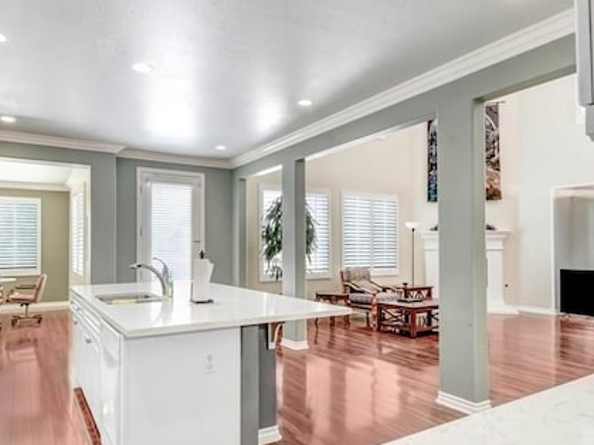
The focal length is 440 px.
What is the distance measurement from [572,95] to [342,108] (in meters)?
5.72

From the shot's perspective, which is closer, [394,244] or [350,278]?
[350,278]

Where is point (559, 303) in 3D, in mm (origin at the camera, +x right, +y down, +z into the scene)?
(4611, 1455, 7850)

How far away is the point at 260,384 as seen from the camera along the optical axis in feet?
8.83

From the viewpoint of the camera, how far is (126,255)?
6.29 metres

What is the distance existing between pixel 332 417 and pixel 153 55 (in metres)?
2.95

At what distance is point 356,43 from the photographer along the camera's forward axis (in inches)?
121

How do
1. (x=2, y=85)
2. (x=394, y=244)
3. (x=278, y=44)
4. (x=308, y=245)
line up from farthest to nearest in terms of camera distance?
(x=394, y=244), (x=308, y=245), (x=2, y=85), (x=278, y=44)

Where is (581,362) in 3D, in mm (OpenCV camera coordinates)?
(3096, 1531, 4827)

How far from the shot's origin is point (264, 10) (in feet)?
8.66

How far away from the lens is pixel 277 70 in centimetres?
353

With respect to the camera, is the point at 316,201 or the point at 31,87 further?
the point at 316,201

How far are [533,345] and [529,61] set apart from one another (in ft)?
13.2

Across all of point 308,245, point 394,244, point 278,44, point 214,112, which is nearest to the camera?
point 278,44

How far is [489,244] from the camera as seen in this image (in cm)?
851

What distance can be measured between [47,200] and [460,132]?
8.54 m

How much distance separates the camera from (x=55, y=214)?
9041 millimetres

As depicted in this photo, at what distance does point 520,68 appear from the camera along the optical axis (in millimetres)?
3043

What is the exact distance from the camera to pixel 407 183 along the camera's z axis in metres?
9.43

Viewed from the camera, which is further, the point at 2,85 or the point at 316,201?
the point at 316,201

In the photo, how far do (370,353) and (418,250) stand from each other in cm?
465

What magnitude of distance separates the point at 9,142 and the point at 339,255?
5540 mm

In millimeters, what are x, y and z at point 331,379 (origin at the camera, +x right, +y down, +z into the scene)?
(317, 1487, 4067)
